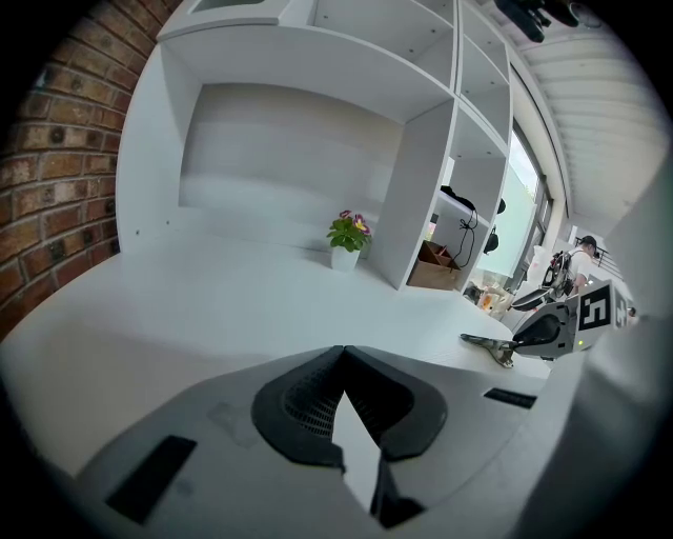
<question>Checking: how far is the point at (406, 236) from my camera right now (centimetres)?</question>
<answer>Its depth is about 37.7 cm.</answer>
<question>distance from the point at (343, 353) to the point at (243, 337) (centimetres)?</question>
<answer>It comes to 12.7 cm.</answer>
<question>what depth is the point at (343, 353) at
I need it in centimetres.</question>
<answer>Close to 9.9 cm.</answer>
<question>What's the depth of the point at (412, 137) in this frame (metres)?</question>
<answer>Close to 0.363 m.</answer>
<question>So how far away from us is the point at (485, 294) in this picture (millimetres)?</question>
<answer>Roughly 1244 mm.</answer>
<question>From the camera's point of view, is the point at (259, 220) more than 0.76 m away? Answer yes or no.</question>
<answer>no</answer>
